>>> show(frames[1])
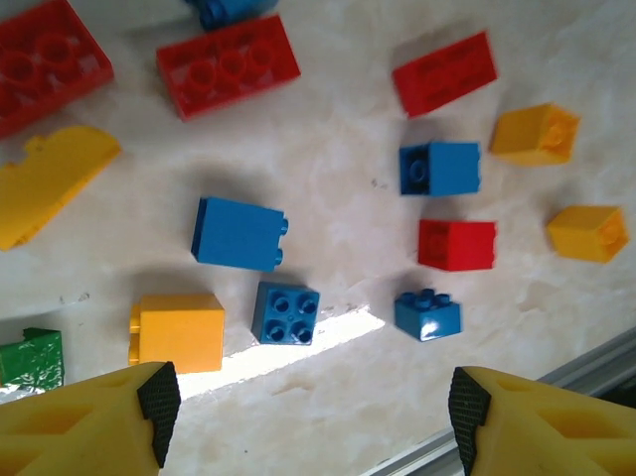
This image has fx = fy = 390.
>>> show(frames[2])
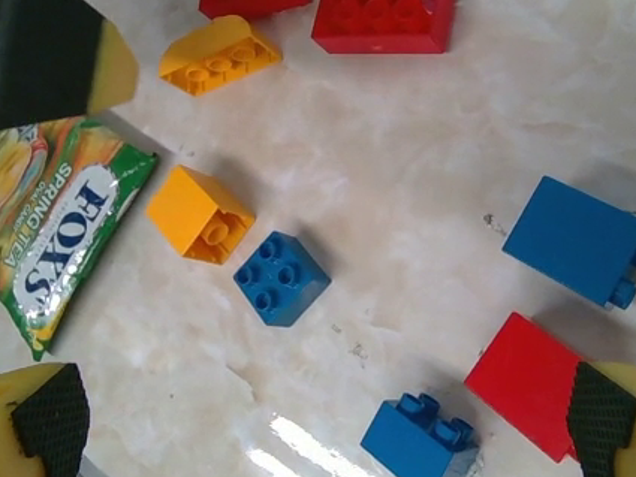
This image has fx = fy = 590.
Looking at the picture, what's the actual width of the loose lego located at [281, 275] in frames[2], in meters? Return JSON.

{"result_m": 0.036}

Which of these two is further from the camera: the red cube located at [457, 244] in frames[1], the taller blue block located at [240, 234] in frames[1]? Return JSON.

{"result": "red cube"}

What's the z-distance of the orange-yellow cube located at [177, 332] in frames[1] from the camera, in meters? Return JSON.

{"result_m": 0.184}

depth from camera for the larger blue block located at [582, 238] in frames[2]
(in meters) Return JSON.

{"result_m": 0.199}

